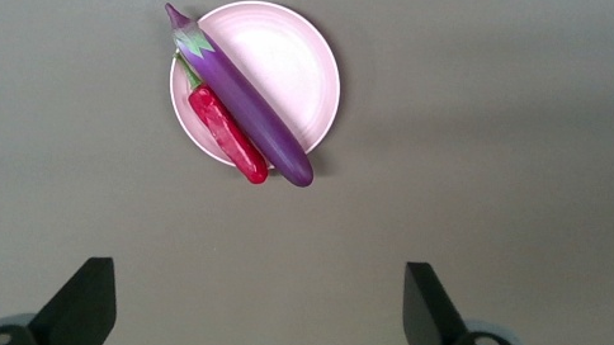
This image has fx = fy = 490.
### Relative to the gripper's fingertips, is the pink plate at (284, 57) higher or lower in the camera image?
Higher

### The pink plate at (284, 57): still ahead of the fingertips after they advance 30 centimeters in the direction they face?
Yep

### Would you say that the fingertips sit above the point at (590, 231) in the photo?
Nope

